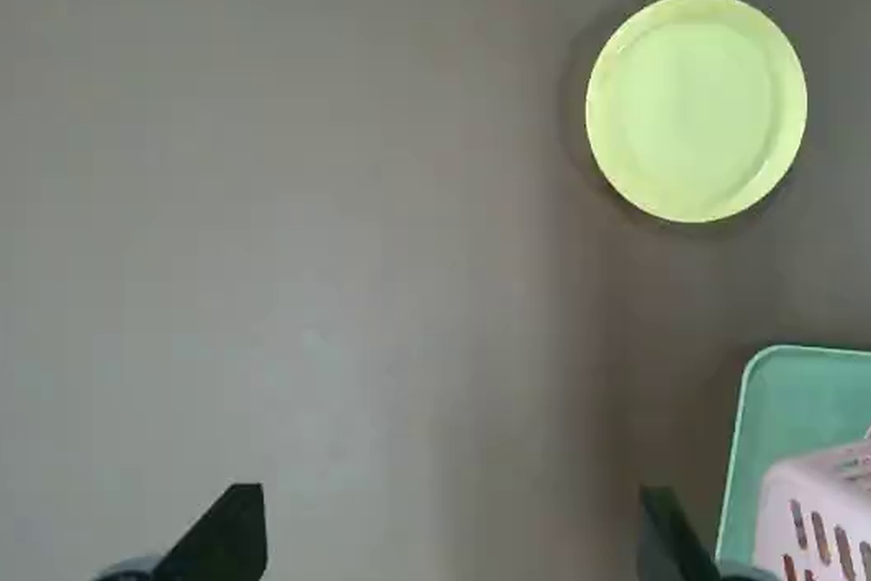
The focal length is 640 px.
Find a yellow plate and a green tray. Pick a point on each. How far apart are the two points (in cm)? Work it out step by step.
Yellow plate: pixel (694, 105), depth: about 53.9 cm
Green tray: pixel (807, 396), depth: about 57.2 cm
Difference across the image: about 27.8 cm
Depth difference = 57.2 - 53.9 = 3.3 cm
Distance = sqrt(difference across the image^2 + depth difference^2) = sqrt(27.8^2 + 3.3^2) = 28.0 cm
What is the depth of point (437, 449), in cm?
57.7
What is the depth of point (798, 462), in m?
0.370
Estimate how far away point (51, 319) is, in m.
0.556
